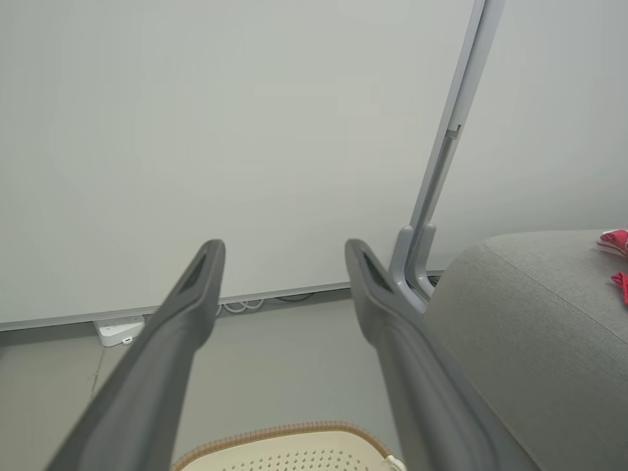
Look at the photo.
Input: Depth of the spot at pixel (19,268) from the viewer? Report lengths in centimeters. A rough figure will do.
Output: 54 cm
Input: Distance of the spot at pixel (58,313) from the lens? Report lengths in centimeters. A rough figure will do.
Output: 61 cm
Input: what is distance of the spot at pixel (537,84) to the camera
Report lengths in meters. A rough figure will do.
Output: 0.77 m
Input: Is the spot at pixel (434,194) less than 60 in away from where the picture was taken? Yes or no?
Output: Yes
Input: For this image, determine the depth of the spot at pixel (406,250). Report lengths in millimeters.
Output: 876 mm
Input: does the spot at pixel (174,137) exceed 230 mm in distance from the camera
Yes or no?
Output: Yes
